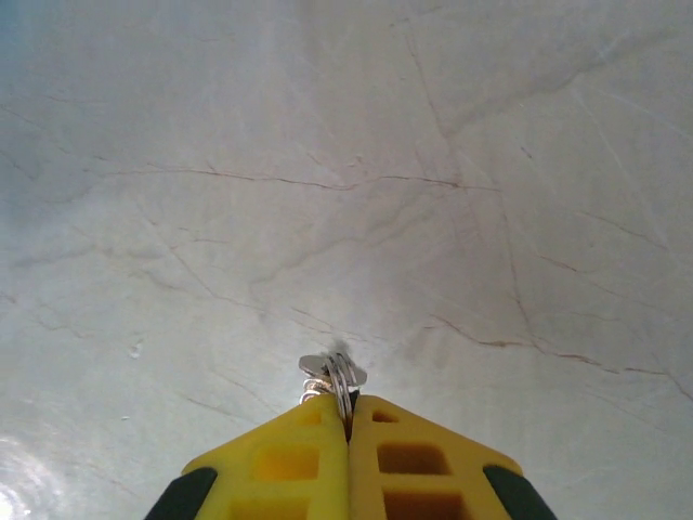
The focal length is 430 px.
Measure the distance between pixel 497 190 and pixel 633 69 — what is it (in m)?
0.049

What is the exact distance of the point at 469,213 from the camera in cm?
13.9

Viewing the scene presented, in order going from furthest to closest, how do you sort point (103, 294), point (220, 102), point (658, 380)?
point (103, 294), point (220, 102), point (658, 380)

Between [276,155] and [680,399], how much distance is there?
153mm

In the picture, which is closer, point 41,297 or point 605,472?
point 605,472

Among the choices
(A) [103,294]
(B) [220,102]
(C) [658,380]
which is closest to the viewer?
(C) [658,380]

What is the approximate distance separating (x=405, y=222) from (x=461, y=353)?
0.048 metres

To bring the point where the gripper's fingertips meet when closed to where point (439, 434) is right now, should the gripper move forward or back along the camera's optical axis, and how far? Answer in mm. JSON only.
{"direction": "back", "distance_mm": 21}

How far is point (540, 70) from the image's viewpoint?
0.422ft

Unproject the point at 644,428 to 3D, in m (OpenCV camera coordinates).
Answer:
(0.090, 0.050, 0.125)

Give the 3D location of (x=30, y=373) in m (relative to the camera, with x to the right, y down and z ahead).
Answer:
(-0.168, 0.060, 0.227)

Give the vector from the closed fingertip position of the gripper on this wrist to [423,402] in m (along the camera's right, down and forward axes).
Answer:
(0.027, 0.014, 0.056)

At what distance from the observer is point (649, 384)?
0.406ft

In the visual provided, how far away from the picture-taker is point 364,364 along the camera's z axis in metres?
0.156

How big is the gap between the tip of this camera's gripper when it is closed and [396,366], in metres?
0.062

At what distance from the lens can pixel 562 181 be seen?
12.9 centimetres

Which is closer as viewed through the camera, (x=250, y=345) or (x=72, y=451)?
(x=250, y=345)

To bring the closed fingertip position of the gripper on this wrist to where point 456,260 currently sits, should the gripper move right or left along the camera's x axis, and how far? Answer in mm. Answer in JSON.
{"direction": "right", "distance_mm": 37}

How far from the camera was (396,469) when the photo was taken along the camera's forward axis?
0.073m

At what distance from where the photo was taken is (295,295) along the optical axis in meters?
0.165

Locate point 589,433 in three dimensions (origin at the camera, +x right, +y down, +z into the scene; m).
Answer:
(0.077, 0.053, 0.130)

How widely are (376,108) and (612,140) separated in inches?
2.90

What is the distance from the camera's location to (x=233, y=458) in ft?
0.217

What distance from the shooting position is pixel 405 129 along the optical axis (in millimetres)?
145

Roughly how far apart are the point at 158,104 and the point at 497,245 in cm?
15.1

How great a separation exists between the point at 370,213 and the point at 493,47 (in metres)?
0.066

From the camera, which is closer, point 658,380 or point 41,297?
point 658,380
